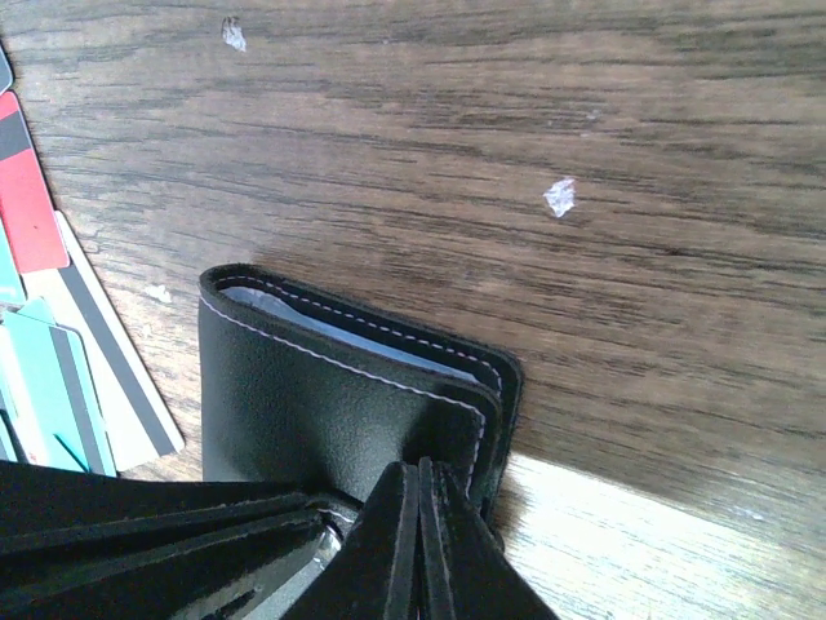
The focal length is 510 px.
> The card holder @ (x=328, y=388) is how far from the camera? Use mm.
I'd say 96 mm.
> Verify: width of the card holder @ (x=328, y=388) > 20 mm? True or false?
True.
